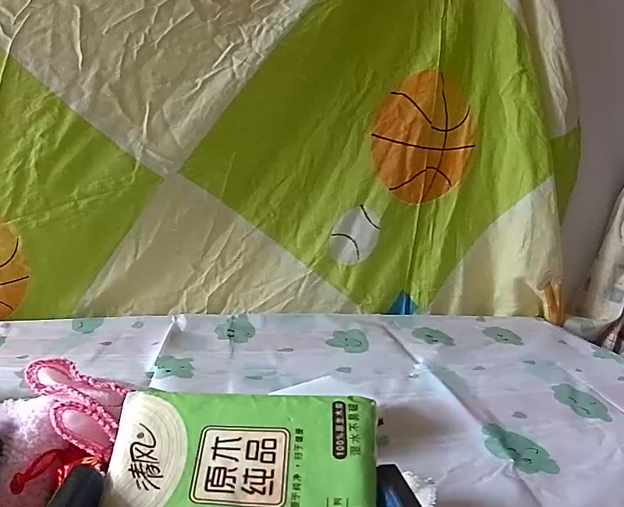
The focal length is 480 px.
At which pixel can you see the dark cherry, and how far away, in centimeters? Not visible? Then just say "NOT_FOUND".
NOT_FOUND
